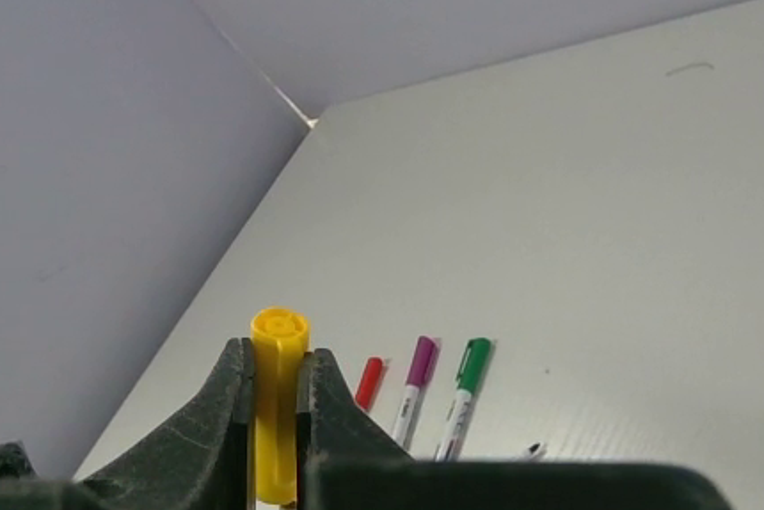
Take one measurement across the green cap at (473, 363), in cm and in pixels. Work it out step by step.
Actual size ≈ 3.7 cm
Edges: (463, 388), (484, 339)
Apparent size = √((484 - 463)² + (388 - 339)²) = 53 px
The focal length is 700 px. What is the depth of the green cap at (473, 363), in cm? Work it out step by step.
Distance from the camera = focal length × actual size / apparent size = 700 × 3.7 / 53 = 48.9 cm
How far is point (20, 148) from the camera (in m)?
0.757
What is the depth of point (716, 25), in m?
0.529
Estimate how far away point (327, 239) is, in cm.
71.6
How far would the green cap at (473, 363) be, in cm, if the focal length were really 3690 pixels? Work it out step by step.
Distance from the camera = focal length × actual size / apparent size = 3690 × 3.7 / 53 = 257.6 cm
